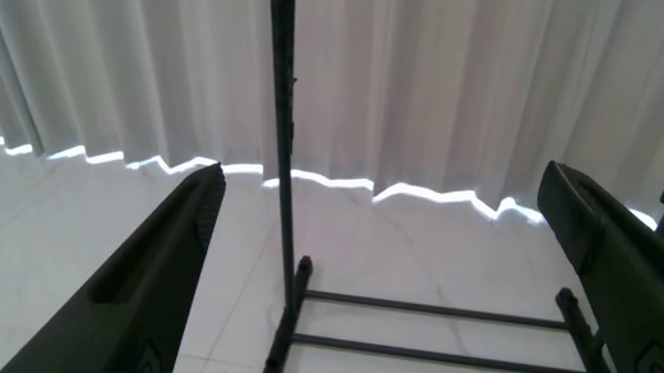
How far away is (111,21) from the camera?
137.5 centimetres

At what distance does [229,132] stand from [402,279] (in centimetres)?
84.2

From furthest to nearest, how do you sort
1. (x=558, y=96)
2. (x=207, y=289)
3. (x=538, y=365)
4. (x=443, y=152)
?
(x=443, y=152), (x=558, y=96), (x=207, y=289), (x=538, y=365)

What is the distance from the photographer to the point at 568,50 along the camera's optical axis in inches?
46.76

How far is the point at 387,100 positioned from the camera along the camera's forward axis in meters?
1.358

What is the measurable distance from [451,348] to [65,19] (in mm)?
1557

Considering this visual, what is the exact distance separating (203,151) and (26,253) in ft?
2.158

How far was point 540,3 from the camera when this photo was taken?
113.9 centimetres

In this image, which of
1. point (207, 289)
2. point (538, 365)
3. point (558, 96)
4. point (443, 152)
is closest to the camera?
point (538, 365)

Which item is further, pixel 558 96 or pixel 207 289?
pixel 558 96

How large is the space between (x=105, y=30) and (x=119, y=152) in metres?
0.465

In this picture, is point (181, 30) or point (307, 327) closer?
point (307, 327)

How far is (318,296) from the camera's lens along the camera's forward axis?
41.75 inches

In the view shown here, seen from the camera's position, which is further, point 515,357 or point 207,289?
point 207,289

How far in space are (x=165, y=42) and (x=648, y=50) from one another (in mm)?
1508

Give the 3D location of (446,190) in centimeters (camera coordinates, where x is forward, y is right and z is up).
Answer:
(150.1, 42.6, -1.8)

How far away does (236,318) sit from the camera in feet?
3.307

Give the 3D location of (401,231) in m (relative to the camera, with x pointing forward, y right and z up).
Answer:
(1.323, 0.229, -0.148)

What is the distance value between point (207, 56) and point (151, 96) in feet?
0.865

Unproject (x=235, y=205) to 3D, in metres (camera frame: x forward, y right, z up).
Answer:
(1.412, -0.323, -0.064)

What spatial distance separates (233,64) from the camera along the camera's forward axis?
139.8 cm

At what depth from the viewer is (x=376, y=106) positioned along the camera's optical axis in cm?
138.8

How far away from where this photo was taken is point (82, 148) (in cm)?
164.3
